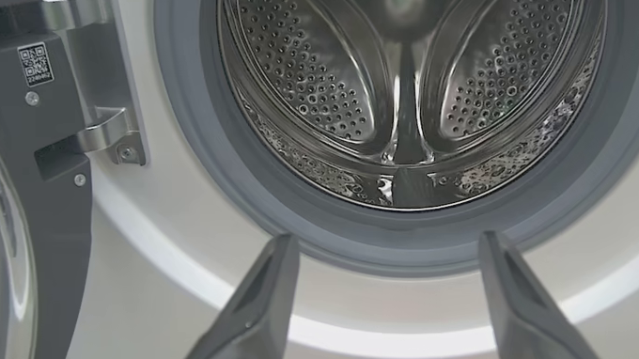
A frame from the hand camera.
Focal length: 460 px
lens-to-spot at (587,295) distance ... 31.3 centimeters
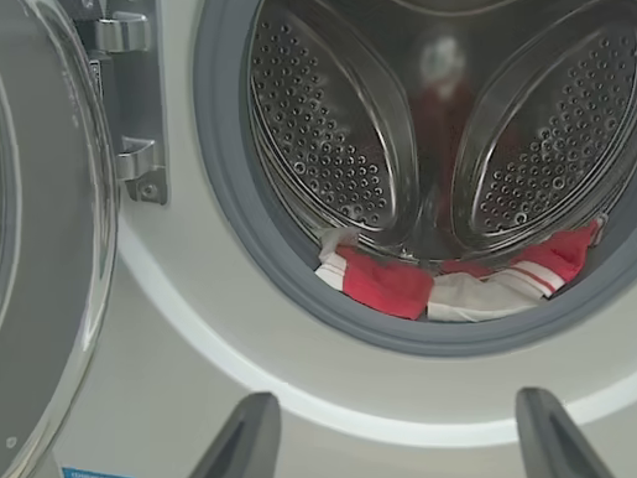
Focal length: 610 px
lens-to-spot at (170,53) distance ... 37.3 centimeters
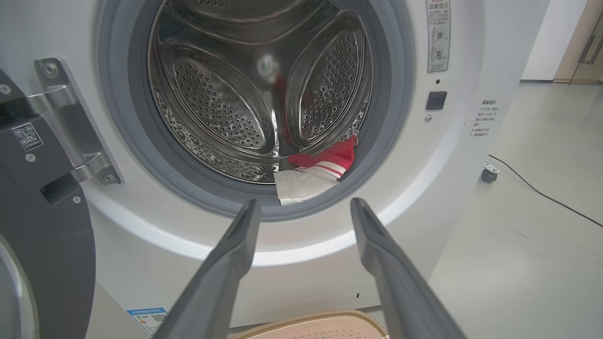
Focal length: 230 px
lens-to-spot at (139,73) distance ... 22.5 centimeters
